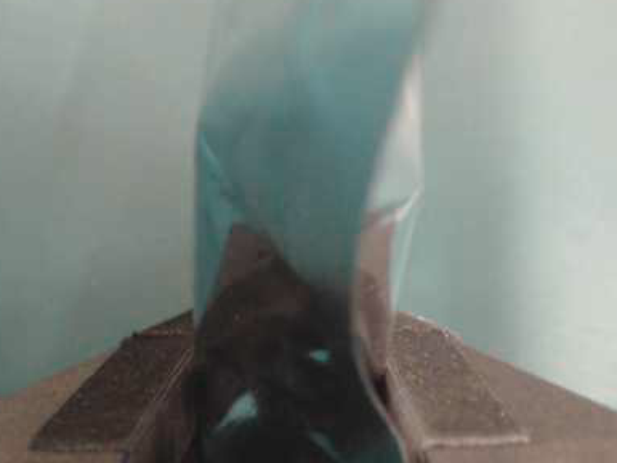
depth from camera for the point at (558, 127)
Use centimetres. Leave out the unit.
20.9
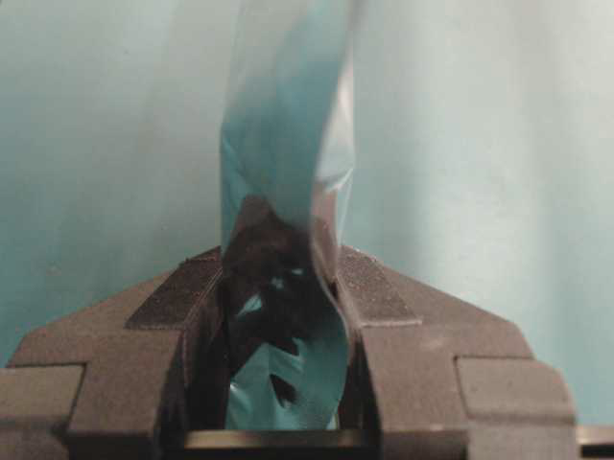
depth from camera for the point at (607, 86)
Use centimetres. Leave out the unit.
22.0
